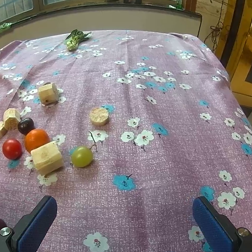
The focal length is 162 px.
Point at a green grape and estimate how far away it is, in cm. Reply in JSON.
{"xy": [81, 156], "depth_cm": 18.4}
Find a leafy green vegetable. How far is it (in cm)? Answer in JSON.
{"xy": [74, 39], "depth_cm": 44.3}
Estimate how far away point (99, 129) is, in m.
0.229
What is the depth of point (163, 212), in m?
0.161
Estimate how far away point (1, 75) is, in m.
0.344
